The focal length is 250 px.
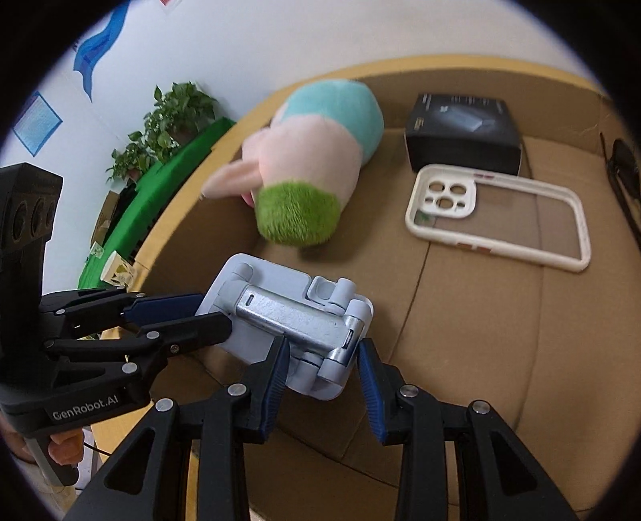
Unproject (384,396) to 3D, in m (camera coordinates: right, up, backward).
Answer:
(0.021, -0.040, -0.074)

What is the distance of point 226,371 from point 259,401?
0.127 meters

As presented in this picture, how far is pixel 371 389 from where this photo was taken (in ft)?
0.268

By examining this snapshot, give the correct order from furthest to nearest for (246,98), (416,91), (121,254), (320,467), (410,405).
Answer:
(246,98)
(121,254)
(416,91)
(320,467)
(410,405)

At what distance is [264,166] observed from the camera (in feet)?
0.533

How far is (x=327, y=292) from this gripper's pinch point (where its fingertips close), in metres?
0.029

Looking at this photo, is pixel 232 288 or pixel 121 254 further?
pixel 121 254

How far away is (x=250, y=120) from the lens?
58.8 centimetres

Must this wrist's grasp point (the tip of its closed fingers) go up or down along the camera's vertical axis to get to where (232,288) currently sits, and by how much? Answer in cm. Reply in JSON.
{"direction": "up", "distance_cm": 3.0}

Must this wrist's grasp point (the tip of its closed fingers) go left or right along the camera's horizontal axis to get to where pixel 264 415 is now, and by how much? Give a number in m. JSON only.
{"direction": "left", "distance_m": 0.020}

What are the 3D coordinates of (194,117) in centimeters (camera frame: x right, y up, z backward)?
(-56.2, 70.1, -80.8)

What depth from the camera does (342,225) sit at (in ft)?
0.687

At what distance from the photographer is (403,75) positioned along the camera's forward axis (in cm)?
19.1

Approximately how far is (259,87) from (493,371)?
3.606 feet

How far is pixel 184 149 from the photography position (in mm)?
926

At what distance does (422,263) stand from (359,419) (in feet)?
0.363

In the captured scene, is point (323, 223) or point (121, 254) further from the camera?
point (121, 254)

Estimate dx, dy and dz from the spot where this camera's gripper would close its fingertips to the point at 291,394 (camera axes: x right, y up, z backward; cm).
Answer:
(-2.2, -4.3, -2.5)

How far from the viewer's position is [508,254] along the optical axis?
0.432ft

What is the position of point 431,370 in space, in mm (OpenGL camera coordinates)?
(63, -54, -126)

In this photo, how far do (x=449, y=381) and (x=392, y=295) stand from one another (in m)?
0.069

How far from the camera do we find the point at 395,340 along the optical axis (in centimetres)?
14.5

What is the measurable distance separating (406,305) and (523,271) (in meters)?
0.087

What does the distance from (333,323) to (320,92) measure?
19.4cm

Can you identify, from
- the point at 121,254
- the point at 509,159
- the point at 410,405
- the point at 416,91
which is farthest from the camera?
the point at 121,254

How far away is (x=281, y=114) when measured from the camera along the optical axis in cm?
18.7

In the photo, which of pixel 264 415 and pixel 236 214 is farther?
pixel 236 214
